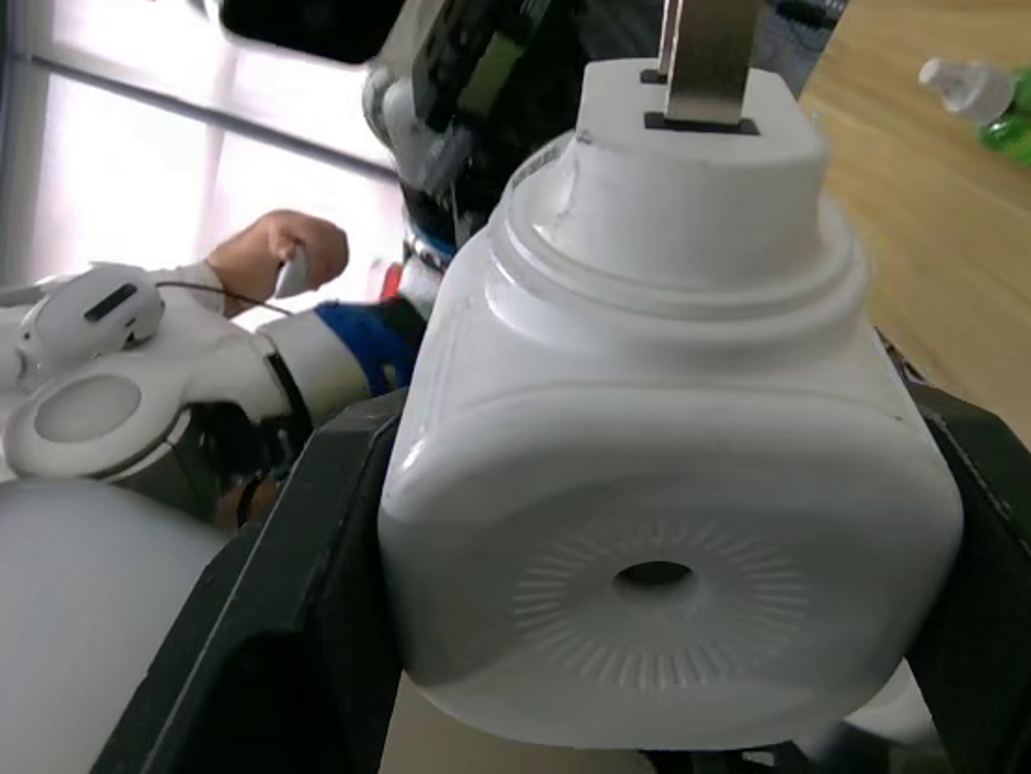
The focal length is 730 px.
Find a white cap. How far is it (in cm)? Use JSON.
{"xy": [974, 88], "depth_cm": 34.8}
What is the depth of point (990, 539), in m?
0.066
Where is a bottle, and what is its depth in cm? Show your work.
Pixel: (1028, 112)
Edge pixels: (981, 142), (1014, 72)
Span in pixels = √((1014 − 981)² + (142 − 72)²) = 77 px
Physical span ≈ 3.7 cm
Depth = focal length × physical span / span in pixels = 730 × 3.7 / 77 = 35.1 cm
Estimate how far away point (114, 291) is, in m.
0.313
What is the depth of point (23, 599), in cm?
21.5
